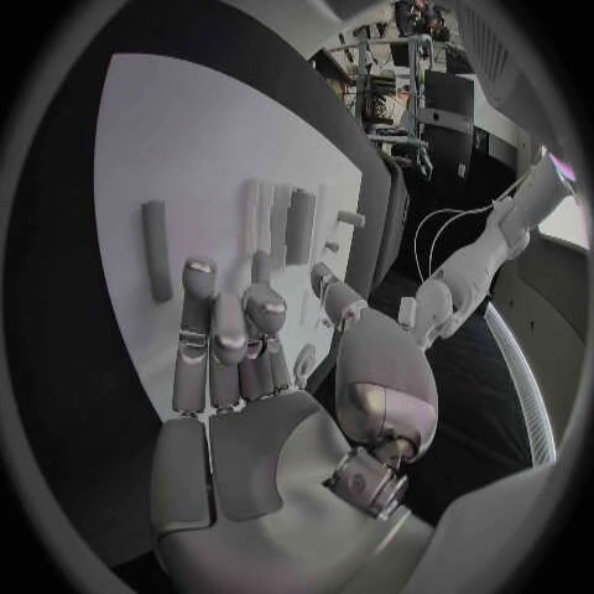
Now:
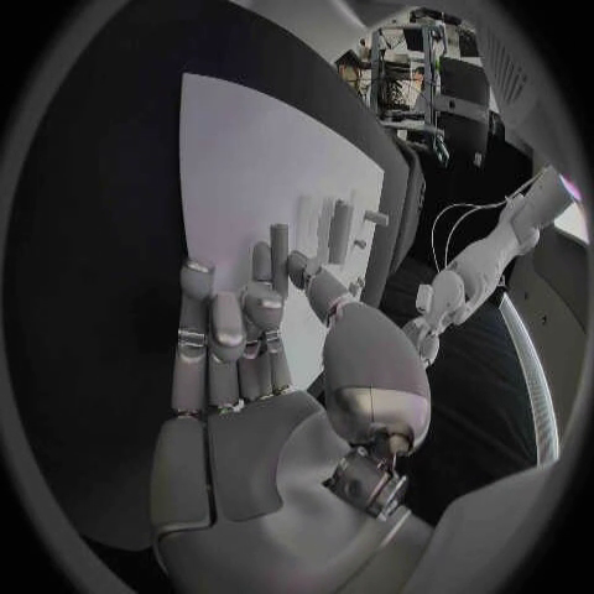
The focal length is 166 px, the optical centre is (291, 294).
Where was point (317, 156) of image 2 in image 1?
[271, 138]
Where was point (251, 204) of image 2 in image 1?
[179, 187]
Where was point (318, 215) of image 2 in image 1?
[274, 208]
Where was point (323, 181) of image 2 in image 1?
[280, 167]
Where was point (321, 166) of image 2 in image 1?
[277, 150]
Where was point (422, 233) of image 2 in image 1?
[405, 247]
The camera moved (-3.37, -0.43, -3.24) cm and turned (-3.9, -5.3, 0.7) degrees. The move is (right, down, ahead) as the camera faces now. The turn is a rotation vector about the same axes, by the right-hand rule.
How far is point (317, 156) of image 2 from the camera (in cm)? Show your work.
Match in image 1: (271, 138)
Lens distortion: too large to triangulate
Depth by eye ≈ 14.4 cm
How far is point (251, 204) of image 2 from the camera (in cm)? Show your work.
Match in image 1: (179, 187)
Lens distortion: too large to triangulate
Depth by eye ≈ 11.8 cm
